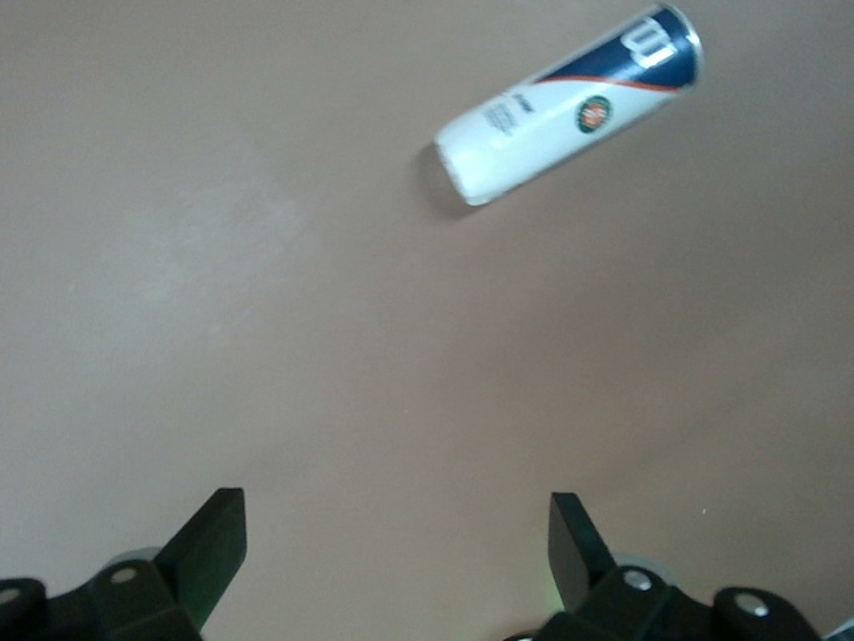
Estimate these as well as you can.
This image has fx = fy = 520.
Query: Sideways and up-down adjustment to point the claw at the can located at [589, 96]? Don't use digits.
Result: Fourteen centimetres right and twenty-two centimetres up
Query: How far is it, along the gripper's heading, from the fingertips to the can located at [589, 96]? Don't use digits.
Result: Twenty-six centimetres
